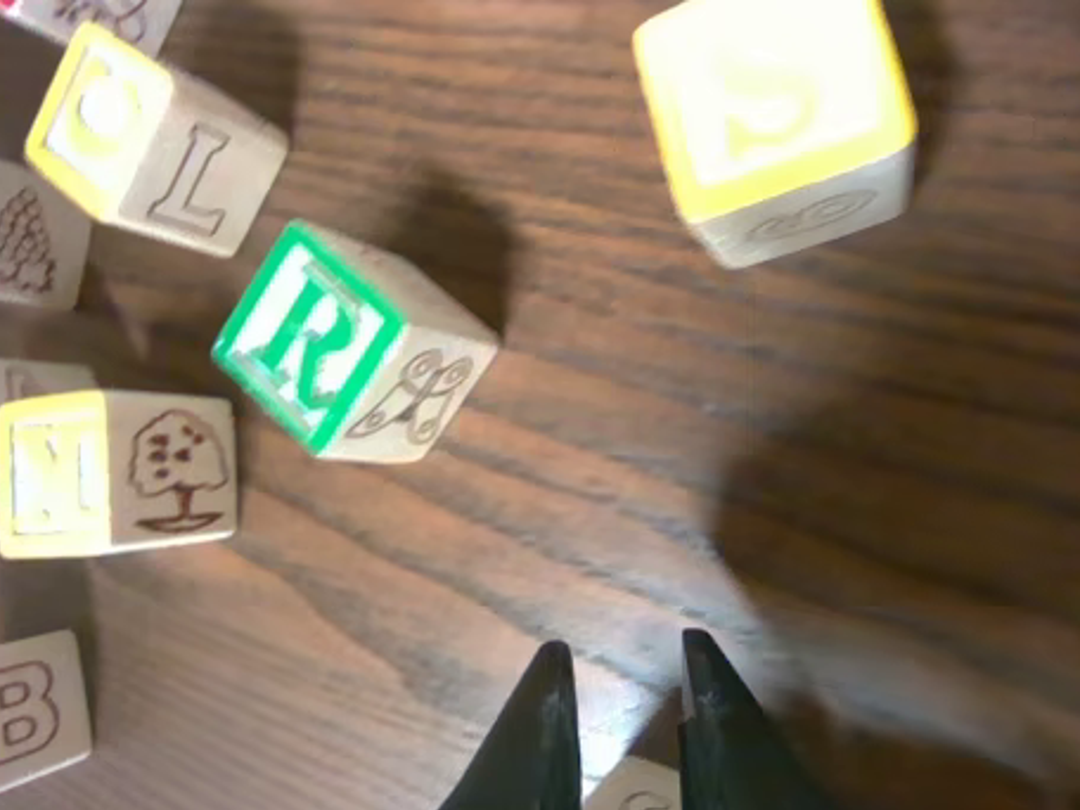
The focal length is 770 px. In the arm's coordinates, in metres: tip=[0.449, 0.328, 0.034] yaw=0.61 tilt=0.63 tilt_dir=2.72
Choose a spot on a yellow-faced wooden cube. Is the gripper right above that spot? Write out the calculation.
Yellow-faced wooden cube: at (778, 93)
Spot straight below the gripper: (683, 649)
Error right in the picture ~ 0.022 m
Error up in the picture ~ 0.079 m
Picture right, in the arm's axes = (cos(yaw), sin(yaw)) = (cos(0.61), sin(0.61)) = (0.820, 0.573)
Picture up, in the arm's axes = (-sin(yaw), cos(yaw)) = (-0.573, 0.820)
Move = error right * picture right + error up * picture up = 0.022 * (0.820, 0.573) + 0.079 * (-0.573, 0.820) = (-0.027, 0.077) m
Target = tip + move = (0.449, 0.328) + (-0.027, 0.077) = (0.422, 0.405) m
Length of the move = sqrt((-0.027)**2 + 0.077**2) = 0.082 m
Lined up (within 0.02 m)? 0.082 >= 0.02, so no
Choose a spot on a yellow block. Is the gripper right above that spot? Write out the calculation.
Yellow block: at (50, 427)
Spot straight below the gripper: (683, 649)
Error right in the picture ~ -0.115 m
Error up in the picture ~ 0.039 m
Picture right, in the arm's axes = (cos(yaw), sin(yaw)) = (cos(0.61), sin(0.61)) = (0.820, 0.573)
Picture up, in the arm's axes = (-sin(yaw), cos(yaw)) = (-0.573, 0.820)
Move = error right * picture right + error up * picture up = -0.115 * (0.820, 0.573) + 0.039 * (-0.573, 0.820) = (-0.117, -0.034) m
Target = tip + move = (0.449, 0.328) + (-0.117, -0.034) = (0.332, 0.294) m
Length of the move = sqrt((-0.117)**2 + (-0.034)**2) = 0.122 m
Lined up (within 0.02 m)? 0.122 >= 0.02, so no
